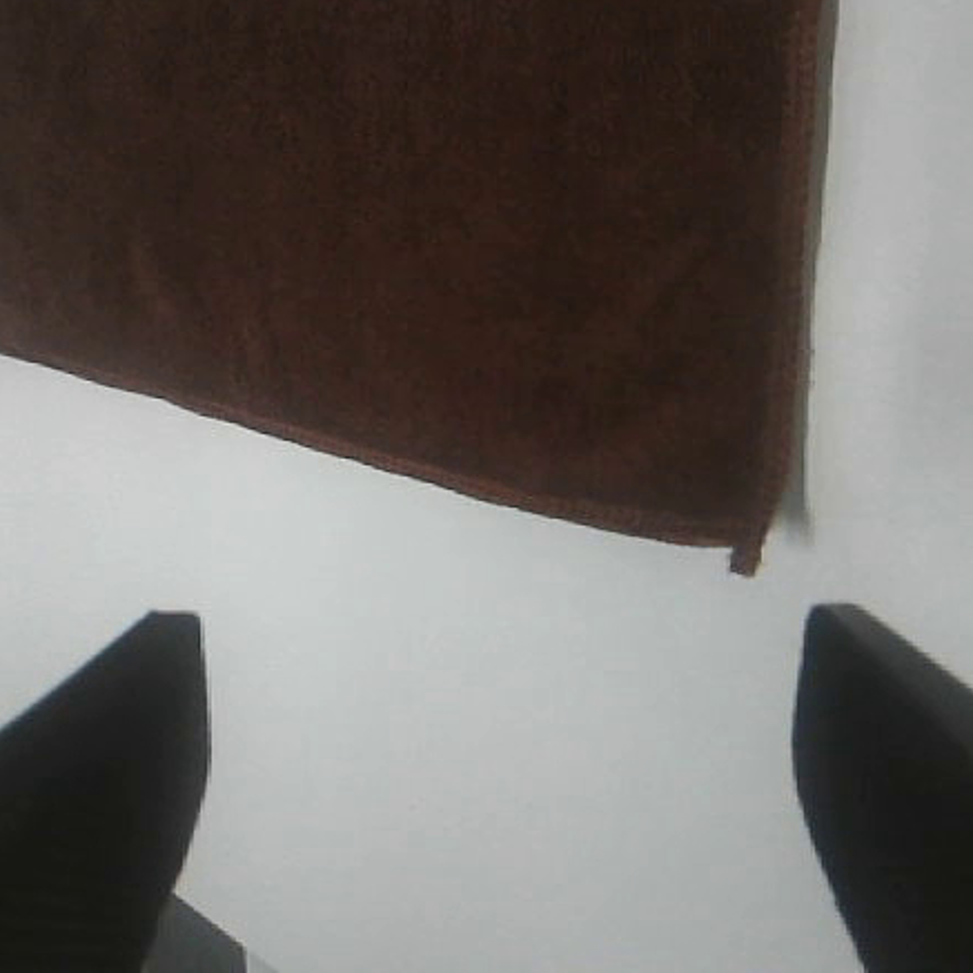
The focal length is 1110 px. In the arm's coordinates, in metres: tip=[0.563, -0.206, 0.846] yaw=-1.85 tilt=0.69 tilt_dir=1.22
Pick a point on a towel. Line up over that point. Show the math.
Towel: pixel (388, 172)
Where the gripper would land: (853, 444)
Offset right in the picture ≈ -0.114 m
Offset up in the picture ≈ 0.037 m
Picture right, in the arm's axes = (cos(yaw), sin(yaw)) = (cos(-1.85), sin(-1.85)) = (-0.276, -0.961)
Picture up, in the arm's axes = (-sin(yaw), cos(yaw)) = (0.961, -0.276)
Move = offset right × picture right + offset up × picture up = -0.114 × (-0.276, -0.961) + 0.037 × (0.961, -0.276) = (0.067, 0.099) m
New position = tip + move = (0.563, -0.206) + (0.067, 0.099) = (0.630, -0.107) m
Length of the move = √(0.067² + 0.099²) = 0.120 m
Already lined up (within 0.02 m)? 0.120 ≥ 0.02, so no
